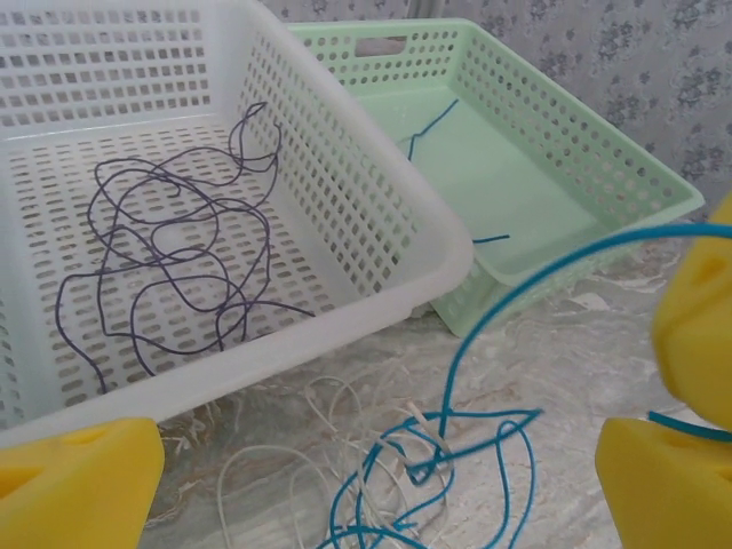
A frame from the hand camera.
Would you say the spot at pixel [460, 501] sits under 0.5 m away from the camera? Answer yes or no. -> yes
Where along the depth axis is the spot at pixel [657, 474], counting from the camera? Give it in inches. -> ~3.0 in
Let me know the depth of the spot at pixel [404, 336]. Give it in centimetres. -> ~32.4 cm
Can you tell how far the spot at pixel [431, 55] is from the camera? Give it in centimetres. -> ~53.0 cm
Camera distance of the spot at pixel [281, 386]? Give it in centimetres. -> ~28.1 cm
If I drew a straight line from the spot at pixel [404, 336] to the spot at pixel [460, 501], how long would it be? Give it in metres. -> ~0.112 m
